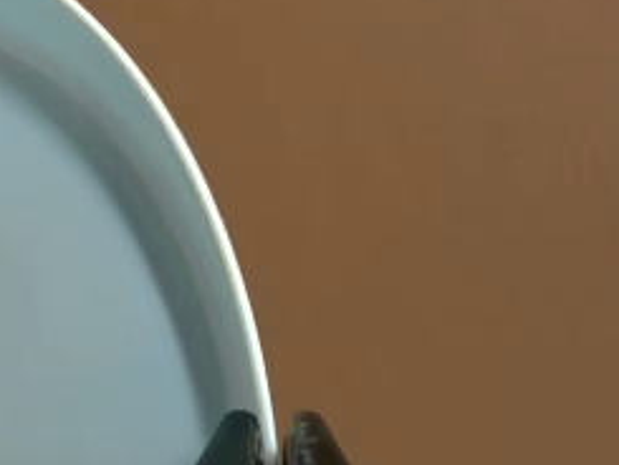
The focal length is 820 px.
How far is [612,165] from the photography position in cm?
40.0

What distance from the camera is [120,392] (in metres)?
0.126

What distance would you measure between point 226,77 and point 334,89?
0.065 metres

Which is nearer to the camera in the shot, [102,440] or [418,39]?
[102,440]

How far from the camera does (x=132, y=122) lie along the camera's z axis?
0.123m

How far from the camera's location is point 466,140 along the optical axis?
1.379 ft

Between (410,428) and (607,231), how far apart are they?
0.143m

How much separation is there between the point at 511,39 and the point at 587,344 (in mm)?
155

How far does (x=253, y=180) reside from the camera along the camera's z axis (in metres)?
0.458

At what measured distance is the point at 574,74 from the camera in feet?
1.316

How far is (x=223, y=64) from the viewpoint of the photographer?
45.8cm

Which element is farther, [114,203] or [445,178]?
[445,178]

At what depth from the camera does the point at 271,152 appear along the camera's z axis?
453mm

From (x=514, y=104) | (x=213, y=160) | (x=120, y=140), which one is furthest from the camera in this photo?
(x=213, y=160)

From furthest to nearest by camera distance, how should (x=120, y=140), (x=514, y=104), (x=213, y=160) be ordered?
(x=213, y=160)
(x=514, y=104)
(x=120, y=140)

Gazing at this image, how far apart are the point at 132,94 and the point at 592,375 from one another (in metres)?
0.346

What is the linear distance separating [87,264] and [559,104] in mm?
326

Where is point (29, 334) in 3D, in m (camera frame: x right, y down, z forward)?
(-0.045, 0.016, 0.131)

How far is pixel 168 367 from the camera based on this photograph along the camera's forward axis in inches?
4.88

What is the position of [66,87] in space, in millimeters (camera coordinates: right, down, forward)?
(-39, -23, 128)

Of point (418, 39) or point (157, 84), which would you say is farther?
point (157, 84)

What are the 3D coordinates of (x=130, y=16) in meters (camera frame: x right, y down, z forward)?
(-0.107, -0.129, 0.474)
